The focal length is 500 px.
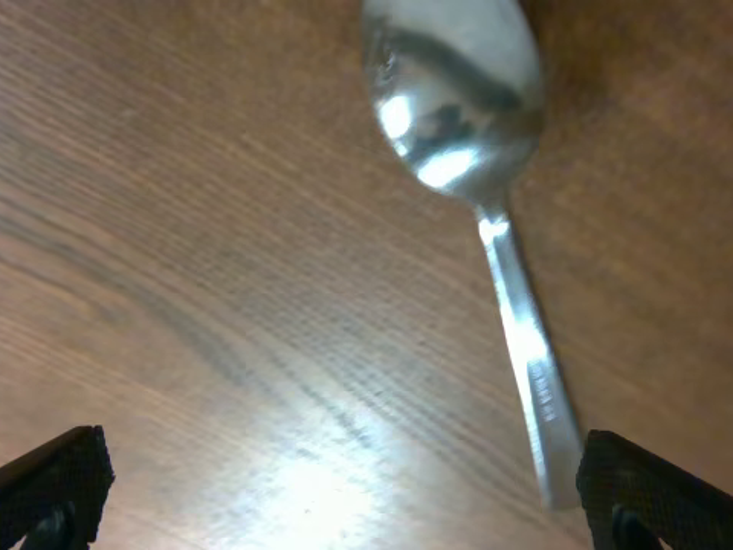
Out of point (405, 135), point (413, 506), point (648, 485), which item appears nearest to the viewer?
point (648, 485)

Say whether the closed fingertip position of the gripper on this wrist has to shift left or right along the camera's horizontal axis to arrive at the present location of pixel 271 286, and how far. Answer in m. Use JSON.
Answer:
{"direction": "left", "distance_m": 0.025}

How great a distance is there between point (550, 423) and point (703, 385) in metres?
0.05

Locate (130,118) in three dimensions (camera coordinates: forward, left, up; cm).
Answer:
(13.7, 6.7, 4.5)

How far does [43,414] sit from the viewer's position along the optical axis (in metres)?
0.17

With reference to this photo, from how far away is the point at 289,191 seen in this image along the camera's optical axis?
145 mm

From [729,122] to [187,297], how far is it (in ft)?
0.55

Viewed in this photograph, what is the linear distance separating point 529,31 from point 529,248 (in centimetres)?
6.0

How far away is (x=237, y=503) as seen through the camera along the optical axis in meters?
0.18

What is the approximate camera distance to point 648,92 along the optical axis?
0.14 m

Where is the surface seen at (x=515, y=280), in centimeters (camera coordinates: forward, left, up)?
(15.6, -4.6, -0.2)

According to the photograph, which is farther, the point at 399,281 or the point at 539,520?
the point at 539,520

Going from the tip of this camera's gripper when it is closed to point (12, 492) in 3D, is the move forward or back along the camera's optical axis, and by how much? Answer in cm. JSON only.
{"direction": "back", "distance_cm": 2.8}

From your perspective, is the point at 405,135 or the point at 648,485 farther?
the point at 405,135

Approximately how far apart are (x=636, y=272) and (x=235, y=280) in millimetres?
124

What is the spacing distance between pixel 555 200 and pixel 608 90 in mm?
32

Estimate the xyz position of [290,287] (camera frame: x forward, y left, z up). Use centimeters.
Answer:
(15.5, 2.4, -0.4)

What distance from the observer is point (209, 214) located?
0.15m

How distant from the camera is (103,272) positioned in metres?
0.15

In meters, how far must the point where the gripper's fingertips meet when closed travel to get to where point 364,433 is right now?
0.08

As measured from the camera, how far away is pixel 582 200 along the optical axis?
0.15 meters

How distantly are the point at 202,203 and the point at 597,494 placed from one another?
0.398 feet

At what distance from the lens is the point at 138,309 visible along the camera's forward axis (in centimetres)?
15.5

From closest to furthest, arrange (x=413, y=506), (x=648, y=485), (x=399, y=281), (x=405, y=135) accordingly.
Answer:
(x=648, y=485)
(x=405, y=135)
(x=399, y=281)
(x=413, y=506)

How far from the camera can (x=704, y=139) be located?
0.14 meters

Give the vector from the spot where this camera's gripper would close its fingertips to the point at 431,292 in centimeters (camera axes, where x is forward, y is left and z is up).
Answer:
(6.2, -2.6, 2.9)

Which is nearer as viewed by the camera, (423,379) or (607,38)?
(607,38)
